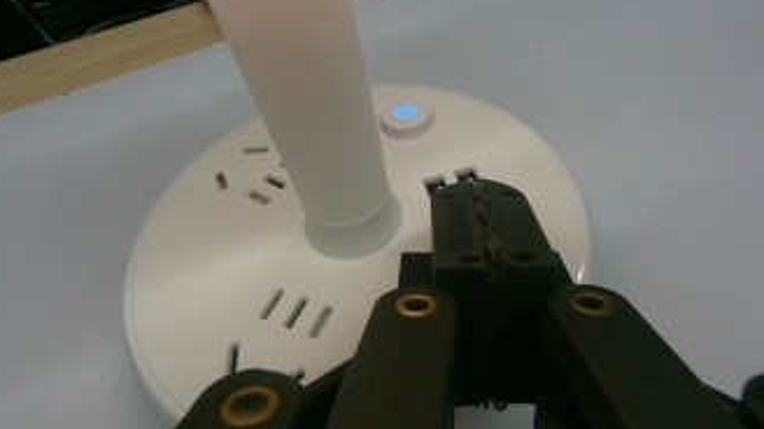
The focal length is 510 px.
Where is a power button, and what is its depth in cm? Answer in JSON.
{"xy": [406, 113], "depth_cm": 14.8}
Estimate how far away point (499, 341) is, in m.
0.077
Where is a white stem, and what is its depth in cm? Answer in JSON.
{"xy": [292, 78], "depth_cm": 8.3}
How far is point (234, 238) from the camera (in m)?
0.126
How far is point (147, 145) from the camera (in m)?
0.198
